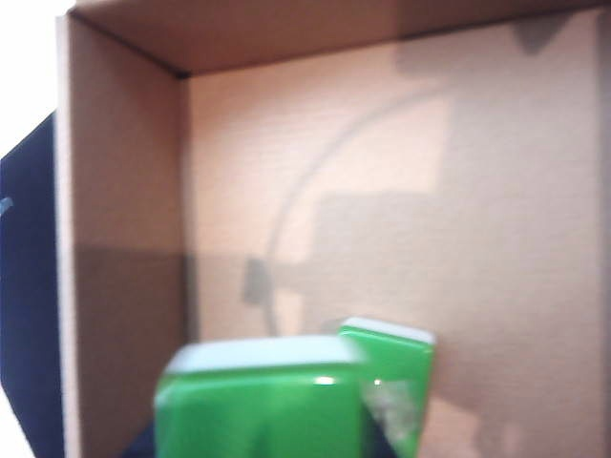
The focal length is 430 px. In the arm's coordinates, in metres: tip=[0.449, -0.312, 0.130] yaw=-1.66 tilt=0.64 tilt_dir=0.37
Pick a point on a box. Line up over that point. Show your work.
Box: at (279, 167)
Going straight down, the gripper lands at: (271, 403)
Offset right in the image ≈ -0.030 m
Offset up in the image ≈ 0.069 m
Image right, in the arm's axes = (cos(yaw), sin(yaw)) = (cos(-1.66), sin(-1.66)) = (-0.089, -0.996)
Image up, in the arm's axes = (-sin(yaw), cos(yaw)) = (0.996, -0.089)
Move = offset right × image right + offset up × image up = -0.030 × (-0.089, -0.996) + 0.069 × (0.996, -0.089) = (0.071, 0.024) m
New position = tip + move = (0.449, -0.312) + (0.071, 0.024) = (0.520, -0.288) m
Distance to move = √(0.071² + 0.024²) = 0.075 m
Lined up before the move (within 0.02 m)? 0.075 ≥ 0.02, so no
